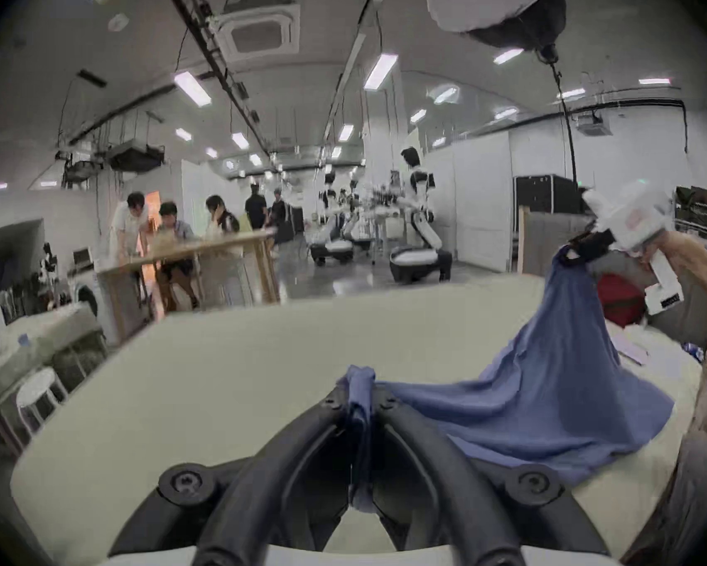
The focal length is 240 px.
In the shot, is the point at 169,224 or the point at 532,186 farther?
the point at 532,186

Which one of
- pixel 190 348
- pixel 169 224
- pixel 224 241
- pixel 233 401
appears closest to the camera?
pixel 233 401

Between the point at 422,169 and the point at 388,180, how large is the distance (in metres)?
3.582

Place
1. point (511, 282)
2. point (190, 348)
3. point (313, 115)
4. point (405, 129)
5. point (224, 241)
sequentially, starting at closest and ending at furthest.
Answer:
point (190, 348) < point (511, 282) < point (224, 241) < point (405, 129) < point (313, 115)

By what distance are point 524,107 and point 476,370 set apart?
8783 mm

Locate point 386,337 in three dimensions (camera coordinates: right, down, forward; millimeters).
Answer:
(98, 160, 675)

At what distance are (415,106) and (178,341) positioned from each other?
8.206 metres

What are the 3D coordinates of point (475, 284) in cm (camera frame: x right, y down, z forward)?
(59.7, 0.8, 106.2)

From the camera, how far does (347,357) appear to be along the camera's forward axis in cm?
59.3

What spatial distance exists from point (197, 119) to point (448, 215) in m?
7.251

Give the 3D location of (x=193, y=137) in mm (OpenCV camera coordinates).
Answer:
(-5025, -4532, 5352)

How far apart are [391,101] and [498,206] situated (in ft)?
15.280

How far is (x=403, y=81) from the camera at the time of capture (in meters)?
5.068

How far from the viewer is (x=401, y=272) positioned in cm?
260.2

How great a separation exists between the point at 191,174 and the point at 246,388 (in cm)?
757.6

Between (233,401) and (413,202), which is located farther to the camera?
(413,202)

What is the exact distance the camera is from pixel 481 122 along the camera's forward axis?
6342 millimetres

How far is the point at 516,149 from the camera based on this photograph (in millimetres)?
5459

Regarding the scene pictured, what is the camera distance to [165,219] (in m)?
1.942

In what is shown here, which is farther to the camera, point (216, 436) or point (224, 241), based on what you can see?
point (224, 241)

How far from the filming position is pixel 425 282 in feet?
8.515

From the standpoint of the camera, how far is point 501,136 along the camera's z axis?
82.94 inches

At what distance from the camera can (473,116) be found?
6187 mm
